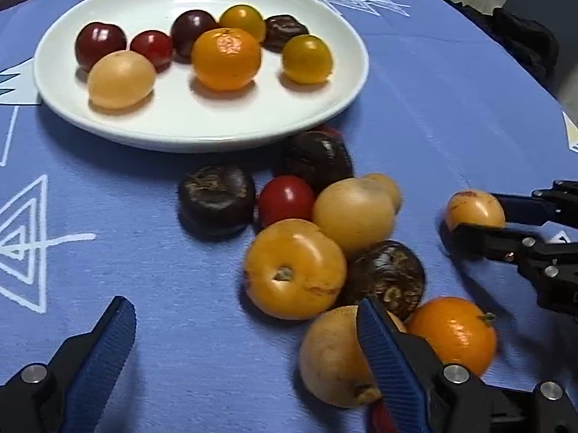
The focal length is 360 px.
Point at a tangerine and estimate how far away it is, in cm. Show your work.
Location: (227, 56)
Opposite edges: (191, 59), (261, 59)
Span in the image = 261 - 191 = 70 px
Physical span: about 4.6 cm
Depth = focal length * physical span / span in the image = 360 * 4.6 / 70 = 23.7 cm
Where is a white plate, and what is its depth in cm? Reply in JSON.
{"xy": [178, 117], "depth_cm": 22.7}
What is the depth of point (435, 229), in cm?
20.4
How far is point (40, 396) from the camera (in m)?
0.07
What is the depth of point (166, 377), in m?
0.14
